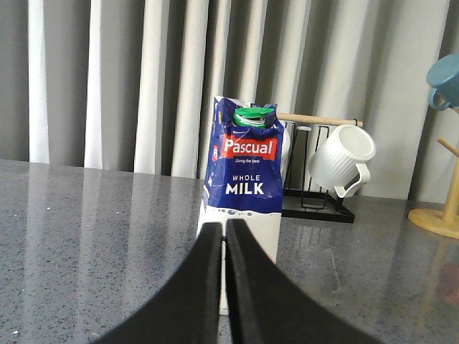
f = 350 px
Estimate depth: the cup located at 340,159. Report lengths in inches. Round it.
I'd estimate 23 in.
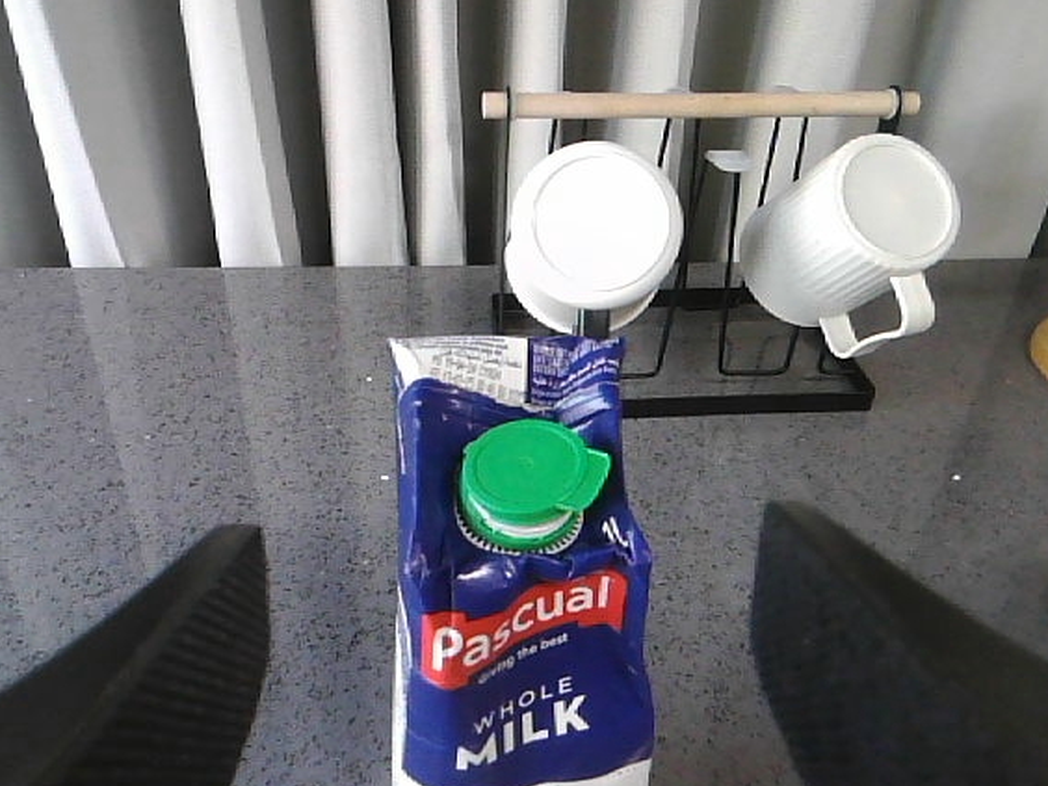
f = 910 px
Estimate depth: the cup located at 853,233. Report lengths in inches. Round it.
I'd estimate 18 in.
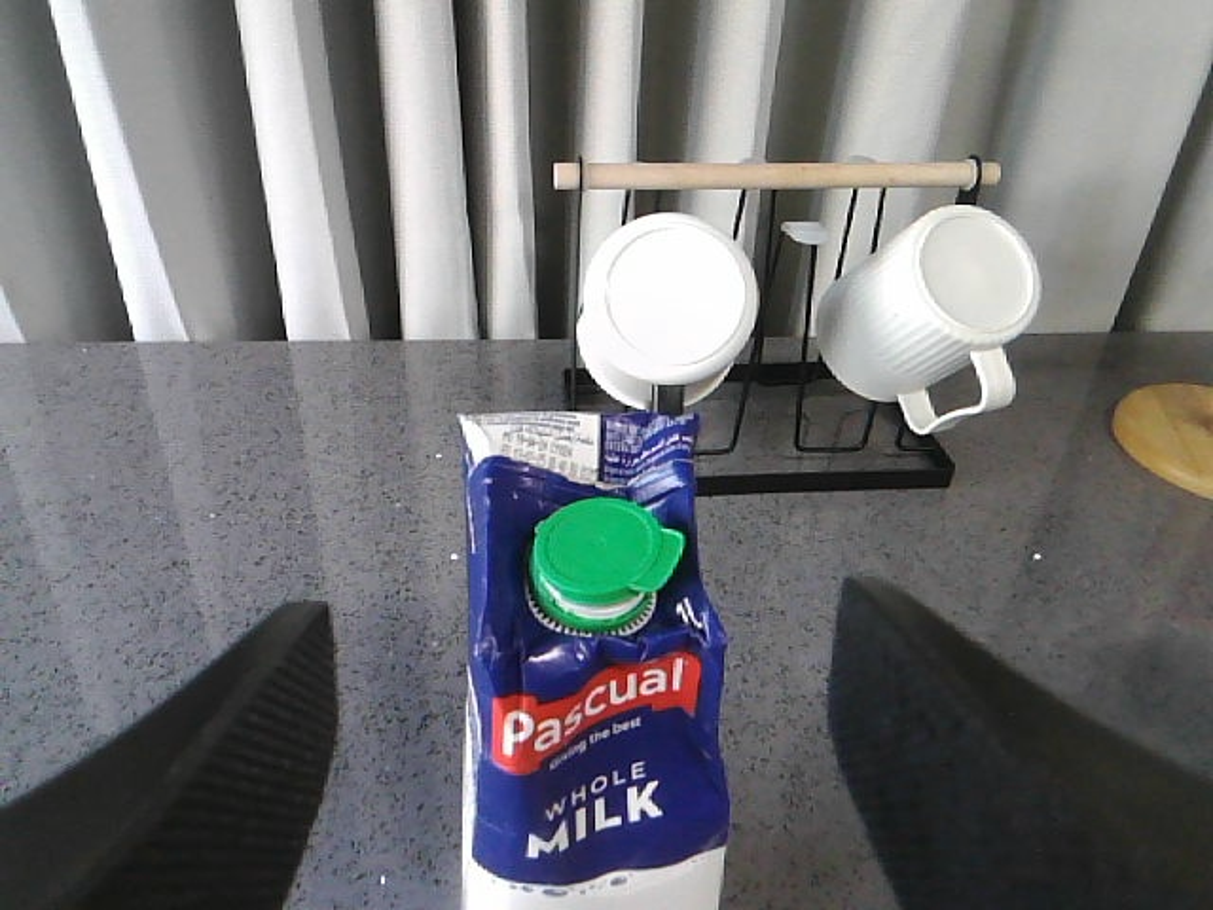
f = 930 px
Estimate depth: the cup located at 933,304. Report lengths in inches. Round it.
I'd estimate 18 in.
